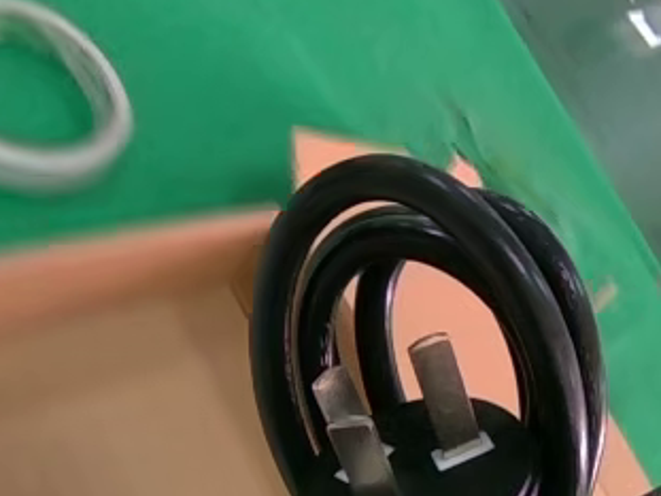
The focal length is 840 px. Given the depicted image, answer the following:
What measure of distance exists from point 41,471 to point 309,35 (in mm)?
333

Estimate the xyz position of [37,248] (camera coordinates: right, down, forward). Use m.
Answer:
(-0.116, 0.000, 0.356)

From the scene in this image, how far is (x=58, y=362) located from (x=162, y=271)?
0.052 metres

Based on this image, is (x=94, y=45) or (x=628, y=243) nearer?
(x=94, y=45)

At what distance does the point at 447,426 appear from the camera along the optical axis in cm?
11.9

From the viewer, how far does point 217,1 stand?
0.510 meters

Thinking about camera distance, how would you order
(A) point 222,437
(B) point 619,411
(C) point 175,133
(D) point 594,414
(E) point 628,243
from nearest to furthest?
(D) point 594,414
(A) point 222,437
(C) point 175,133
(B) point 619,411
(E) point 628,243

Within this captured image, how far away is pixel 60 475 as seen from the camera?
30.7 centimetres

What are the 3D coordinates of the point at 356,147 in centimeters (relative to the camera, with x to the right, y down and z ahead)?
(1.5, -5.3, 45.3)

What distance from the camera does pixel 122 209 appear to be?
38.9 cm

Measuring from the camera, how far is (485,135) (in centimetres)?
60.8

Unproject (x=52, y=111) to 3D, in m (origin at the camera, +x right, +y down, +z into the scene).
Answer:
(-0.123, -0.060, 0.399)

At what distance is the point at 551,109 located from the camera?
0.695m

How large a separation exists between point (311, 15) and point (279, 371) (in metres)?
0.460

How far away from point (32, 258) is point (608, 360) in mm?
387

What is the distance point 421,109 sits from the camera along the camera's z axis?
57.4cm

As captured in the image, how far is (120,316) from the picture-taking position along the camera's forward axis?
356 millimetres

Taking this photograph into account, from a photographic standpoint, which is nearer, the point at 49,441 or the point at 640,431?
the point at 49,441

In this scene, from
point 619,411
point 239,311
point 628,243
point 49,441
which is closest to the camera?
point 49,441

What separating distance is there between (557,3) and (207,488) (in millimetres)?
3015

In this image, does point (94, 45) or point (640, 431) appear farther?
point (640, 431)

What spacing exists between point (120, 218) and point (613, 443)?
31.8 cm

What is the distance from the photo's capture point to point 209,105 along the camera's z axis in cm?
45.7
